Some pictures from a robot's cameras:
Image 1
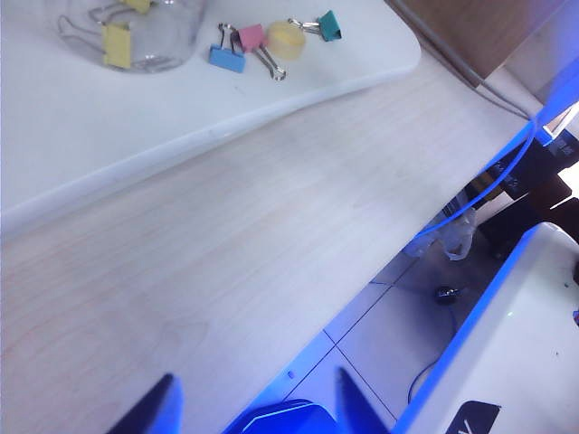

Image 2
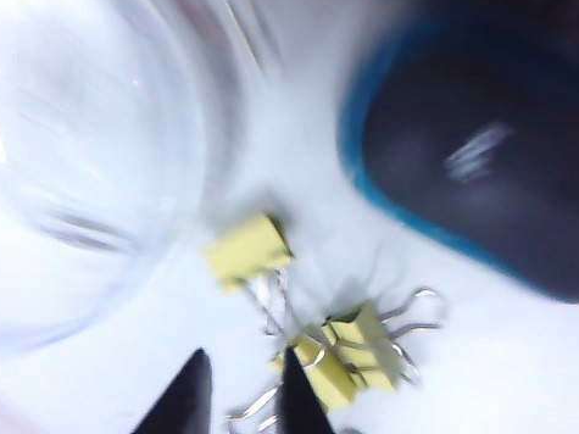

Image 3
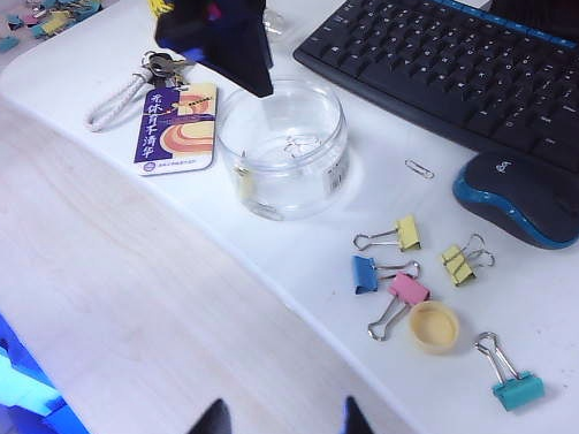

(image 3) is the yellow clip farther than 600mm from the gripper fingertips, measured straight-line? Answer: no
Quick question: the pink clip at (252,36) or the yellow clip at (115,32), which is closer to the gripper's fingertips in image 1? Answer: yellow clip
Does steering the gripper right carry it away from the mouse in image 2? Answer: no
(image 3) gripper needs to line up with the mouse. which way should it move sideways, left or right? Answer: right
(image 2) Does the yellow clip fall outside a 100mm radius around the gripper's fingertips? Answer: no
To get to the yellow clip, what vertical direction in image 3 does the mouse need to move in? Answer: down
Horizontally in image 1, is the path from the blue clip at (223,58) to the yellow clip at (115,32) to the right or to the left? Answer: left
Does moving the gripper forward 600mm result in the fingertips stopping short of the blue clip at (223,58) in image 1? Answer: no
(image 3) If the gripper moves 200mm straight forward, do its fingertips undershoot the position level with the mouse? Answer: yes
